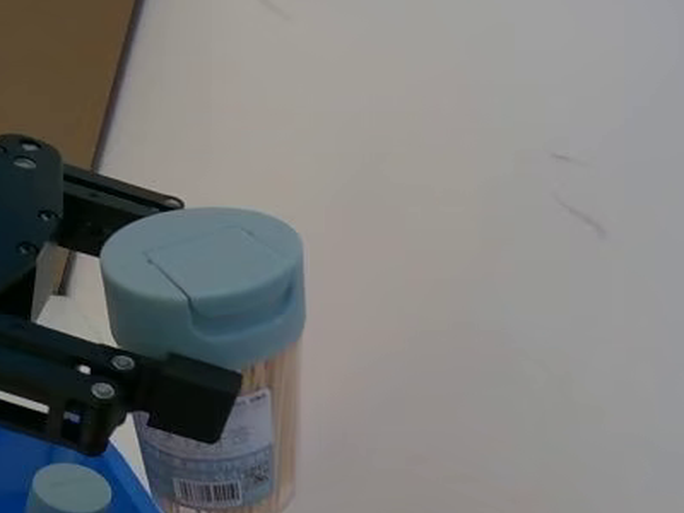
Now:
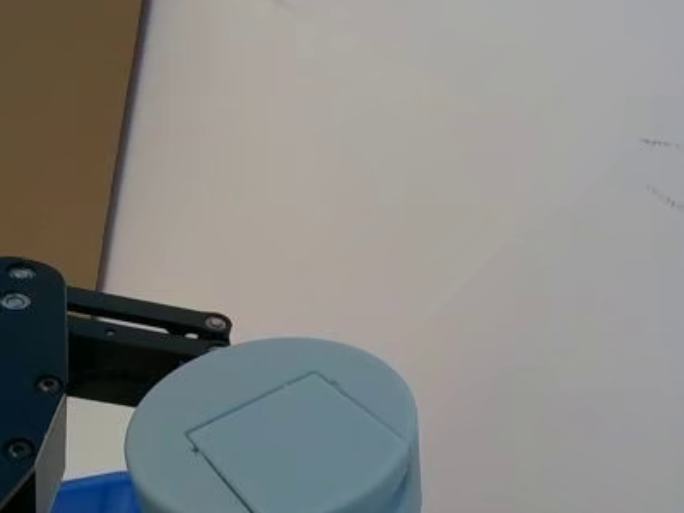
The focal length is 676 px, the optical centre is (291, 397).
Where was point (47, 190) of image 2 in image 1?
hidden
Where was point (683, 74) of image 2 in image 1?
[588, 97]
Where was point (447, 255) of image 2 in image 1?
[387, 240]
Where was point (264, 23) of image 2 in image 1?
[248, 17]
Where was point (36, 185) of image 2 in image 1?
hidden
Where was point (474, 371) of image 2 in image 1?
[401, 344]
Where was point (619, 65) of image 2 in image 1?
[540, 85]
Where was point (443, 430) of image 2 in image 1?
[371, 396]
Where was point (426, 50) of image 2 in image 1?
[386, 56]
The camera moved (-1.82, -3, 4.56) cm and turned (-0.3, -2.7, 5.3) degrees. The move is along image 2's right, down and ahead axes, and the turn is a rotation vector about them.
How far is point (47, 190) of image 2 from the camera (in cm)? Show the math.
Match in image 1: hidden, so can't triangulate
Depth by eye: about 67.6 cm
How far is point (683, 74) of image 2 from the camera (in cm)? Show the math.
Match in image 1: (588, 97)
Lens distortion: small
Corrected for the turn = (588, 97) rotated by (0.3, 2.7, -5.3) degrees = (597, 58)
Parallax in x = 597 - 683 = -86 px
Pixels from centre = 597 - 291 = 306 px
Depth = (focal length * move right - pixels from centre * move ahead) / parallax = (676 * (-1.82) - 306 * 4.56) / (-86) = (-1230.32 - 1395.36) / (-86) = -2625.68 / (-86) = 30.5 cm
